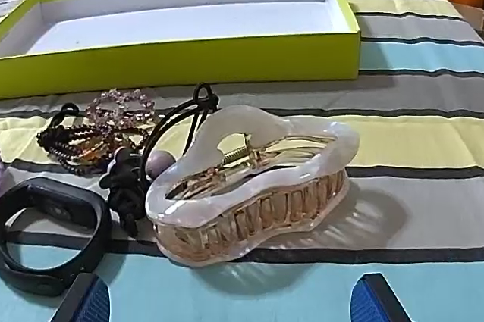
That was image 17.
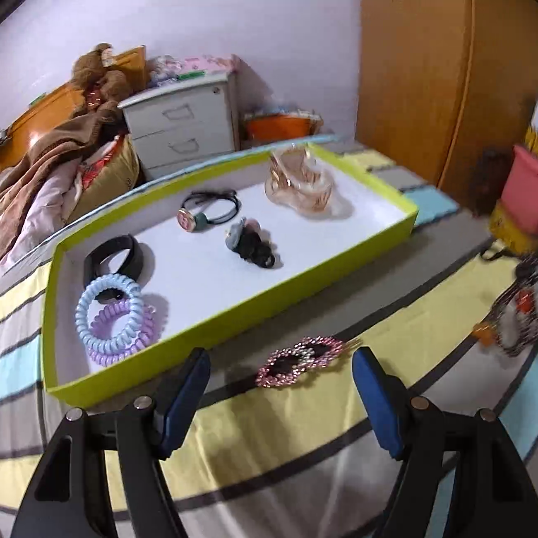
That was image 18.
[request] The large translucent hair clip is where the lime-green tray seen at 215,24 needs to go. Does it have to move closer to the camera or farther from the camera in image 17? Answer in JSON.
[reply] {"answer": "closer"}
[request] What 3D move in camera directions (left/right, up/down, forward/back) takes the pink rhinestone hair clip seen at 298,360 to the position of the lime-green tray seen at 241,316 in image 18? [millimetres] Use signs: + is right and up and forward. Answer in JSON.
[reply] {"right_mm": -29, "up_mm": 23, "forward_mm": 1}
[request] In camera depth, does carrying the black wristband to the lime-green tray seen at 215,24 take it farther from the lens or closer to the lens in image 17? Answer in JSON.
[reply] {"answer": "farther"}
